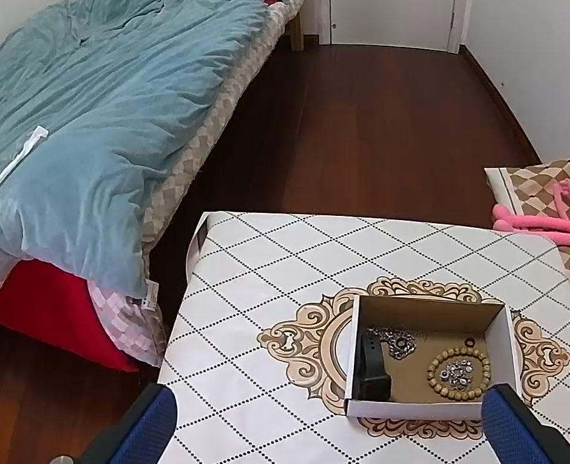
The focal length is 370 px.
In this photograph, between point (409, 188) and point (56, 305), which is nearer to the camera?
point (56, 305)

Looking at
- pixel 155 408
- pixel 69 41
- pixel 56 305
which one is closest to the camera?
pixel 155 408

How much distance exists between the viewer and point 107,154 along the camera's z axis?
20.35 inches

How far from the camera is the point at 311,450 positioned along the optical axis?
13.61 inches

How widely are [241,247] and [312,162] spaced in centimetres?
92.1

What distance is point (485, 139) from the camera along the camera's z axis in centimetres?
145.3

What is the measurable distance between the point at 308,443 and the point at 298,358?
0.342 ft

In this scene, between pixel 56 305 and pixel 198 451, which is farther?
pixel 56 305

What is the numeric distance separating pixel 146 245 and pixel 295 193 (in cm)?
73.7

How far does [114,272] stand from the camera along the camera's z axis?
499mm

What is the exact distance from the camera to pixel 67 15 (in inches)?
59.99

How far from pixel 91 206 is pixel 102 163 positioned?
2.70 inches

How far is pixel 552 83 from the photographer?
3.463ft

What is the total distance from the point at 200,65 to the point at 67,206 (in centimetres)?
49.0

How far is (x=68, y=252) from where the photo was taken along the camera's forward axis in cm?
47.2

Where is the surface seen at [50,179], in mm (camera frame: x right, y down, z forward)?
(-351, -87, 473)

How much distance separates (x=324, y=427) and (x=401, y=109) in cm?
158.6

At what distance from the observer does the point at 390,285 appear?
0.477 meters

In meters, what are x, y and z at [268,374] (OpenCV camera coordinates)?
(-0.021, 0.165, 0.412)

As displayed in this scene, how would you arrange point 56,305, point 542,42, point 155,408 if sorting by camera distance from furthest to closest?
point 542,42 > point 56,305 > point 155,408

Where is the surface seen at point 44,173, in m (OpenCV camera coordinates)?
(-0.366, -0.099, 0.475)

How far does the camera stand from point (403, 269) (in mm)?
491

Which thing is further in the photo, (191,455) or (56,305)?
(56,305)
